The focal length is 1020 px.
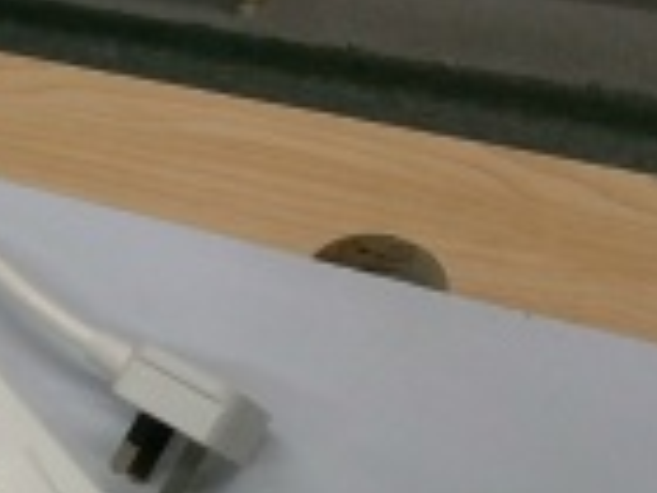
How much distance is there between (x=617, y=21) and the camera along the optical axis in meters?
1.54

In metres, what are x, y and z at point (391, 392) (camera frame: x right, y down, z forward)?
(0.017, 0.042, 0.300)

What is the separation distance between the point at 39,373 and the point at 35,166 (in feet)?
0.42

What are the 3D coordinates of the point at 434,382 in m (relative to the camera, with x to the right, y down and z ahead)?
(0.029, 0.039, 0.302)

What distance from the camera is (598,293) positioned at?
35.5cm

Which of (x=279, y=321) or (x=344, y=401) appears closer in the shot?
(x=344, y=401)

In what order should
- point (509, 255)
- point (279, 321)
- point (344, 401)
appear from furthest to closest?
1. point (509, 255)
2. point (279, 321)
3. point (344, 401)

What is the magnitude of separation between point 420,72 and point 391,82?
1.78 inches

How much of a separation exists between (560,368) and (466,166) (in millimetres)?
115

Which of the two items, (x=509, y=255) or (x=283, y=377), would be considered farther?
(x=509, y=255)

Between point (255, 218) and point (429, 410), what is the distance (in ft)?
0.39

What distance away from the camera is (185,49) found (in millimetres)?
1518

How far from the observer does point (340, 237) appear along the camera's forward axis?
0.38 metres

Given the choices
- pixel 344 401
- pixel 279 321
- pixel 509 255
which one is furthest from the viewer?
pixel 509 255

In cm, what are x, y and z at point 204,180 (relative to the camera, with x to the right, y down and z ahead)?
(-4.9, -2.6, 39.7)

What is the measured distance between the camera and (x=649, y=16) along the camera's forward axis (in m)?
1.55

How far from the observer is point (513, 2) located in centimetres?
158.1

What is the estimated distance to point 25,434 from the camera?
0.844ft

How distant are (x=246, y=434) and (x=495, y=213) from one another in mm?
153

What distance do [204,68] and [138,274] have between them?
3.909 ft

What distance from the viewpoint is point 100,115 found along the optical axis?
42.8 cm

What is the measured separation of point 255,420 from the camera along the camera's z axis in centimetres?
26.9
